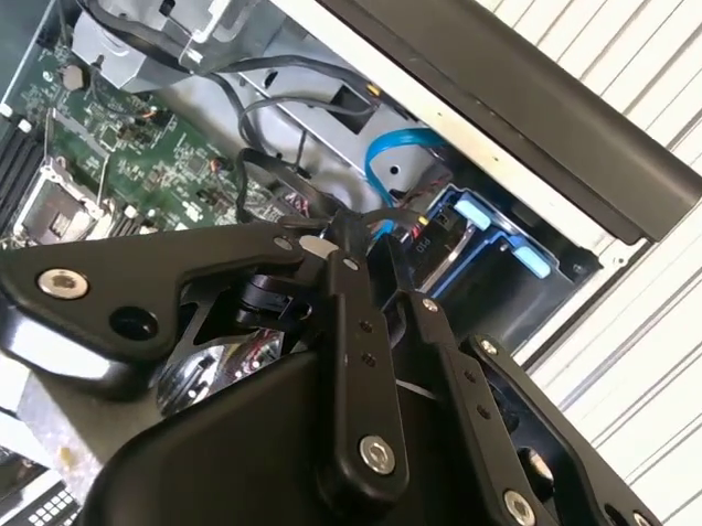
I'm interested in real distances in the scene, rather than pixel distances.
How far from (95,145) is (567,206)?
32.7cm

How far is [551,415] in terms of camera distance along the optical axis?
102 millimetres

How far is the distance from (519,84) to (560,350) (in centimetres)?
25.0

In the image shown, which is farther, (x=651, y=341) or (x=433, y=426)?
(x=651, y=341)

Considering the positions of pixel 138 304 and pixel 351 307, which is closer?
pixel 138 304

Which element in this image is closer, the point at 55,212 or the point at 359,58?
the point at 359,58

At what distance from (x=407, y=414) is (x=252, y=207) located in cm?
28.4

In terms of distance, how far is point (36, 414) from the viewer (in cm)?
6.7

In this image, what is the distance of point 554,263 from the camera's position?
18.4 centimetres

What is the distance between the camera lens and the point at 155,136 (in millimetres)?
353

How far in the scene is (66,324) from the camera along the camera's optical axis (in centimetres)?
6.3

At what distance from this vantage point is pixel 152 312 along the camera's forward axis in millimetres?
73

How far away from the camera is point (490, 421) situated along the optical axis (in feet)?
0.275

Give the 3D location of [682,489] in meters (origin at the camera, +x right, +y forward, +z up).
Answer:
(0.259, 0.340, -0.177)

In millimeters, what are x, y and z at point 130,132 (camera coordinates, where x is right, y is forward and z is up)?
(-181, 356, 107)

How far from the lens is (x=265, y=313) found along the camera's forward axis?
110mm

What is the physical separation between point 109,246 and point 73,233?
0.360m

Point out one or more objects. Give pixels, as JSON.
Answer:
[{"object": "thin blue disk wire", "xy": [397, 140]}]
